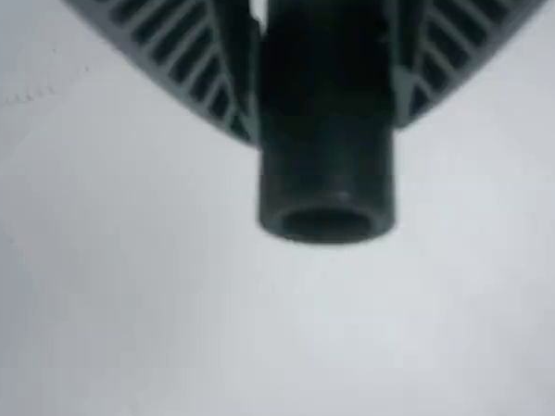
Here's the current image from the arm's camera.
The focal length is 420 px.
How far away does the surface at 549,283 sit from the point where this was shot?
A. 124 mm
B. 223 mm
C. 401 mm
-> B
distance camera the black sleeve located at 326,168
A. 34 mm
B. 70 mm
C. 17 mm
D. 8 mm
-> B
What's the distance from my viewpoint to the surface at 47,368?
A. 48 mm
B. 103 mm
C. 222 mm
-> C
How far apart, point to point, are the black sleeve located at 326,168 and the surface at 248,357?
A. 180 mm
B. 123 mm
-> A
Say the depth of the surface at 243,168.
A. 347 mm
B. 124 mm
C. 208 mm
D. 581 mm
-> C
Let me check the distance from the surface at 243,168 to the surface at 346,308.
A. 92 mm
B. 167 mm
-> A
Is the gap between the camera and the surface at 346,308 smaller than 400 mm?
A. No
B. Yes
-> B
Guess how far the surface at 398,341 is from the lens.
A. 909 mm
B. 227 mm
C. 454 mm
-> B
